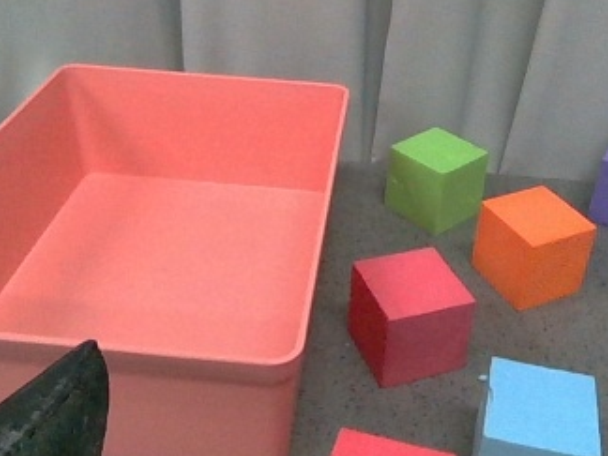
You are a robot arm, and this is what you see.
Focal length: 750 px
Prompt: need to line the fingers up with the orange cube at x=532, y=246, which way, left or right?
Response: right

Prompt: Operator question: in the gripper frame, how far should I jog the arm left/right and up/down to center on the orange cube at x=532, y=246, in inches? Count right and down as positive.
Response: [4.8, 8.0]

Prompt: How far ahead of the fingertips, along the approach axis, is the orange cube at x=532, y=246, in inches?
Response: 14.7

